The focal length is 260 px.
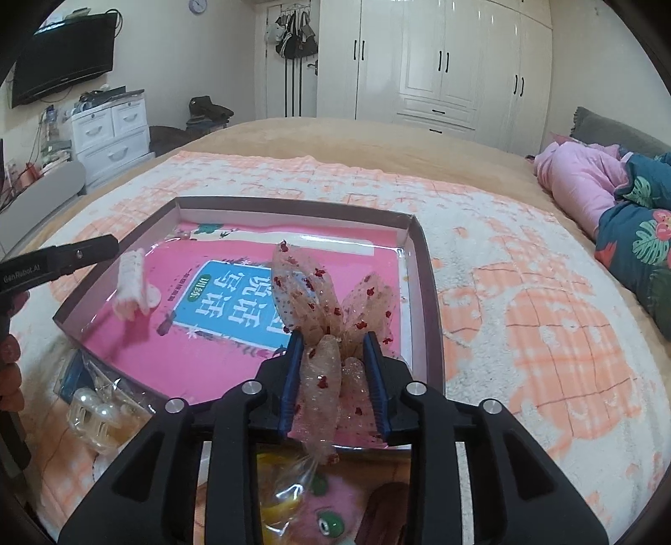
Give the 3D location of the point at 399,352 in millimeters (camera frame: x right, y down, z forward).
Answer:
(47, 55, 175)

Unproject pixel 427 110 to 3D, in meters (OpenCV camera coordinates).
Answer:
(0.908, -1.581, 1.977)

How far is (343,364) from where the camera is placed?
0.112 meters

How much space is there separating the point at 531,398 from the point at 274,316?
0.210 metres

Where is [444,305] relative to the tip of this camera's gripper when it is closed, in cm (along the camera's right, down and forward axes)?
(9.6, -1.1, 7.9)

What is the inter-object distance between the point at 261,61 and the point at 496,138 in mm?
2882

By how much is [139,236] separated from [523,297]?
0.431 m

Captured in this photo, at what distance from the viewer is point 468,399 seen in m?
0.141

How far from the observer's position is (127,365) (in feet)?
0.474

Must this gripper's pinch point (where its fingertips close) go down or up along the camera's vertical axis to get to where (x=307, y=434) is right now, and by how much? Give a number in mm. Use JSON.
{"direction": "down", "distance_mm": 29}

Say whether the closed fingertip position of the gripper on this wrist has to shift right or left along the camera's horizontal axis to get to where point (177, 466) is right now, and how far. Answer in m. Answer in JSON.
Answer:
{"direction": "left", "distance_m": 0.041}

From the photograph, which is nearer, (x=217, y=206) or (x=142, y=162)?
(x=217, y=206)

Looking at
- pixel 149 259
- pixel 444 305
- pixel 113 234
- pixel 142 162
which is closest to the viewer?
pixel 444 305

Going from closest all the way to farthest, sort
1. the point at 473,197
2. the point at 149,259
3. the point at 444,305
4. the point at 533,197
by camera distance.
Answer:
the point at 444,305
the point at 149,259
the point at 473,197
the point at 533,197

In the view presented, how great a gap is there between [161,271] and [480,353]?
1.009 ft

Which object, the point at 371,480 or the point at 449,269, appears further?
the point at 449,269

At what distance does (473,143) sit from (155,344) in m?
1.670

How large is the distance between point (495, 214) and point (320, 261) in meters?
0.336

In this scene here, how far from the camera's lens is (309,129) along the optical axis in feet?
3.111

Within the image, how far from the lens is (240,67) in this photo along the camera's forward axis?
83.69 inches

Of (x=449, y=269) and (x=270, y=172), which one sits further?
(x=270, y=172)

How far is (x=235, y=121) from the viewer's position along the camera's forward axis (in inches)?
96.59

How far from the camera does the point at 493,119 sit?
1.810 metres

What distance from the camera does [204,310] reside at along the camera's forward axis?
0.192m

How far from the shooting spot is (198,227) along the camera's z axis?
0.966 feet

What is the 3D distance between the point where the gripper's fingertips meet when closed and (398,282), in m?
0.123

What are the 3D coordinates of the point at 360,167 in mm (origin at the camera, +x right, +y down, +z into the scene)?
(55, -217, 486)
